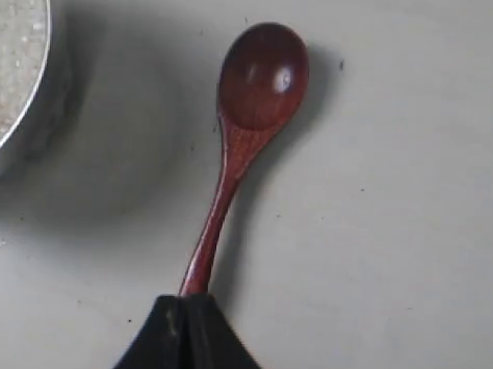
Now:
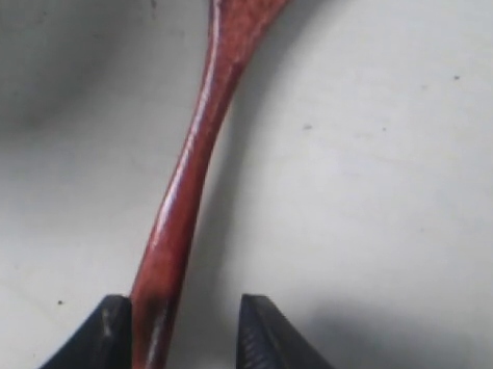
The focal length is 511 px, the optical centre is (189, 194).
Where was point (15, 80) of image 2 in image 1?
[113, 189]
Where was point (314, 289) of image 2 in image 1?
[284, 315]
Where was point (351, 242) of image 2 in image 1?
[306, 285]
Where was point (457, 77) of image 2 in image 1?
[362, 189]
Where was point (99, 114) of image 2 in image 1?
[159, 208]
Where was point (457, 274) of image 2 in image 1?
[372, 307]
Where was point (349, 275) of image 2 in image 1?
[306, 307]
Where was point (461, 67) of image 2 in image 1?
[364, 184]
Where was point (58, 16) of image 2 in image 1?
[140, 155]
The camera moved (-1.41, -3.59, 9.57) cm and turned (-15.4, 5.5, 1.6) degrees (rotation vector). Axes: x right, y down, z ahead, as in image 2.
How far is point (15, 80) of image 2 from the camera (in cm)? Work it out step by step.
Match in image 1: (113, 189)
Lens distortion: small
Corrected for the turn = (113, 189) rotated by (15.4, -5.5, -1.6) degrees = (55, 49)
Parallax in x = 55 - 15 = 40 px
Pixels from centre = 55 - 189 = -134 px
Depth = (focal length * move right - pixels from centre * move ahead) / parallax = (511 * (-1.41) - (-134) * 9.57) / 40 = (-720.51 - (-1282.38)) / 40 = 561.87 / 40 = 14.0 cm
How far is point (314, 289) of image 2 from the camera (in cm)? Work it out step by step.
Match in image 1: (284, 315)
Lens distortion: small
Corrected for the turn = (284, 315) rotated by (15.4, -5.5, -1.6) degrees = (233, 173)
Parallax in y = 173 - 289 = -116 px
Pixels from centre = 173 - 194 = -21 px
Depth = (focal length * move down - pixels from centre * move ahead) / parallax = (511 * (-3.59) - (-21) * 9.57) / (-116) = (-1834.49 - (-200.97)) / (-116) = -1633.52 / (-116) = 14.1 cm
